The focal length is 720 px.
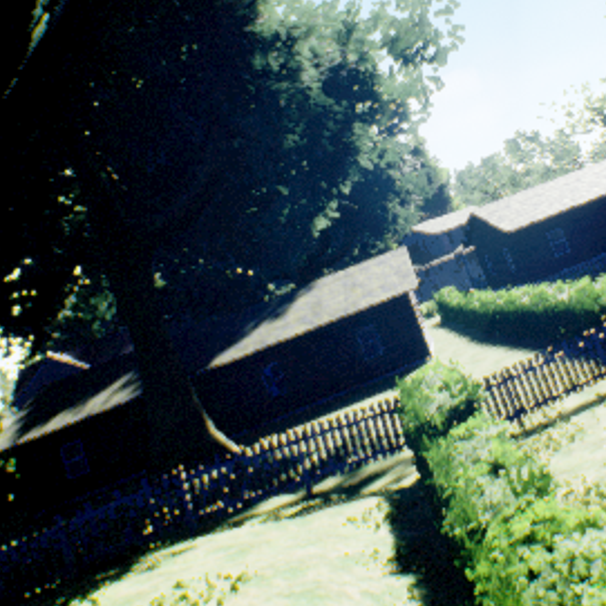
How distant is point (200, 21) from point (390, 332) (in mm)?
18276

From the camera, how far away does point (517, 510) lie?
7.49 m

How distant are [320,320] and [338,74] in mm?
12402

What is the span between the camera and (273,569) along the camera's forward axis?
11781 millimetres

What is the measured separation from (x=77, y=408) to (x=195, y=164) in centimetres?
1421

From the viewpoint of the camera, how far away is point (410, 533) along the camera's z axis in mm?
12968

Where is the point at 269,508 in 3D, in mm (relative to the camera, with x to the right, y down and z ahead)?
(-561, 4539, 18400)

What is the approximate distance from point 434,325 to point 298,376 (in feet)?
67.1

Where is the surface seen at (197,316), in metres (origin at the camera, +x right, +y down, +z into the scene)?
(-7.69, 0.49, 59.99)

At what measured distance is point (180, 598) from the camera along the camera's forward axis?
36.6 feet

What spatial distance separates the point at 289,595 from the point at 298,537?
9.82 feet

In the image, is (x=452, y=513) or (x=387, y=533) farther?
(x=387, y=533)

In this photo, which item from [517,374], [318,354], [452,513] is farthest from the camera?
[318,354]

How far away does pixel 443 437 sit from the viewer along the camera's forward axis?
1175 cm

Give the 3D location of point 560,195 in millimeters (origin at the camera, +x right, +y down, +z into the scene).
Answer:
(16520, -6773, 43623)

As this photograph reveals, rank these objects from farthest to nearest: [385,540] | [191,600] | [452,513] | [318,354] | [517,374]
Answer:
1. [318,354]
2. [517,374]
3. [385,540]
4. [191,600]
5. [452,513]

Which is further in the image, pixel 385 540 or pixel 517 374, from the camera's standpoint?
pixel 517 374

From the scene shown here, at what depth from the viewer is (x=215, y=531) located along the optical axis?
54.6 ft

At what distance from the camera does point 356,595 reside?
34.0 feet

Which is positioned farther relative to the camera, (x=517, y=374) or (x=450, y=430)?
(x=517, y=374)

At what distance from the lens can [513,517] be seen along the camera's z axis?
7.58m

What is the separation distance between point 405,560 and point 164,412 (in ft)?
69.3

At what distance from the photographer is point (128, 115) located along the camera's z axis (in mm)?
22822
